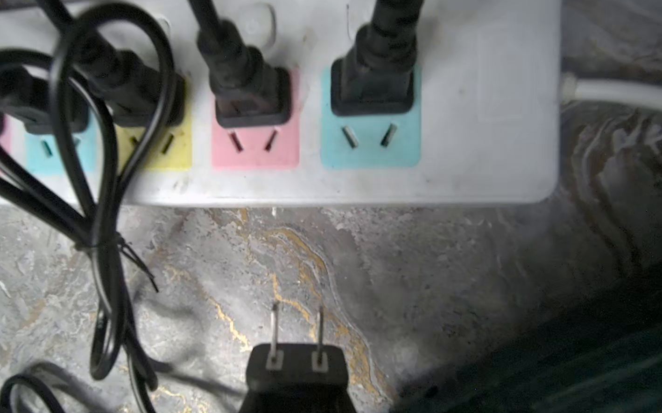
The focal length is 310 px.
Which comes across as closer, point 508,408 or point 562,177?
point 508,408

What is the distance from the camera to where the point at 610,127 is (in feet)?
0.46

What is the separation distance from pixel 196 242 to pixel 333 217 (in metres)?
0.07

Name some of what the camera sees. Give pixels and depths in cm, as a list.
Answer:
- black plug [295, 371]: 7.9 cm
- power strip [471, 95]: 11.1 cm

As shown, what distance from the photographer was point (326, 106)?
0.373ft

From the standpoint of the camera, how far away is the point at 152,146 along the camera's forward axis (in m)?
0.11

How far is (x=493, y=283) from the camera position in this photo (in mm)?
140

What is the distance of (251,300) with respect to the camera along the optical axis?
0.474 ft

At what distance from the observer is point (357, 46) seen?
9.1 centimetres

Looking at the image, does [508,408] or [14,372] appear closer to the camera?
[508,408]

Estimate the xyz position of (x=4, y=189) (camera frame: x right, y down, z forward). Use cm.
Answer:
(-10.5, -0.5, 9.0)

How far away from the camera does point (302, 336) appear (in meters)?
0.14

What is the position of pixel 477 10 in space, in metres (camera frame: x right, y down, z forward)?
(0.047, -0.060, 0.112)

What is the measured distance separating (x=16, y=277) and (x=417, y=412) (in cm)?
20.8

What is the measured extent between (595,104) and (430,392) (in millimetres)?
126

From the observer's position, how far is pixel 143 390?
134 mm

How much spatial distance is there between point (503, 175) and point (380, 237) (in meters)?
0.05
